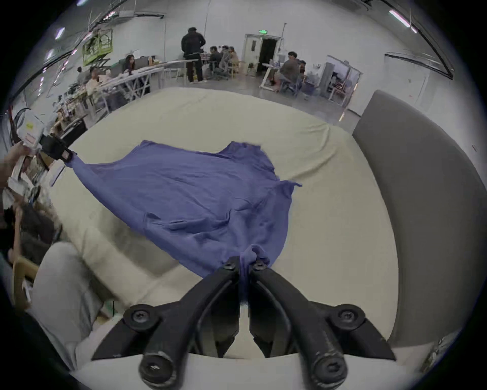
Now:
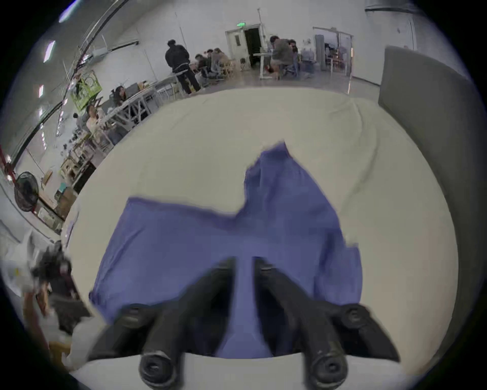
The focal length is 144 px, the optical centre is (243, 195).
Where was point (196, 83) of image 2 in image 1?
[201, 73]
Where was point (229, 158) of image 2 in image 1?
[218, 140]
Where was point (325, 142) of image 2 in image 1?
[286, 147]
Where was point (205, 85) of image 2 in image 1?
[208, 78]
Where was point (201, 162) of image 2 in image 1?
[198, 138]
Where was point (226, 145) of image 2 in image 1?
[217, 132]
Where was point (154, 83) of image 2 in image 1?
[164, 63]
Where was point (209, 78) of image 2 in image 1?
[214, 73]
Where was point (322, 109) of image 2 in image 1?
[295, 126]
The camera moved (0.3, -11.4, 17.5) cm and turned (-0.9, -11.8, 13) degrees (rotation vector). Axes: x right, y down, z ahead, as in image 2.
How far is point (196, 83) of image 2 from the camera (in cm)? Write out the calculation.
In image 1: (201, 73)
Lens distortion: too large to triangulate
Depth by eye ~ 325.5 cm
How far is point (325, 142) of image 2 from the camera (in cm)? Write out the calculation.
In image 1: (286, 147)
Lens distortion: too large to triangulate
Depth by eye ~ 37.7 cm
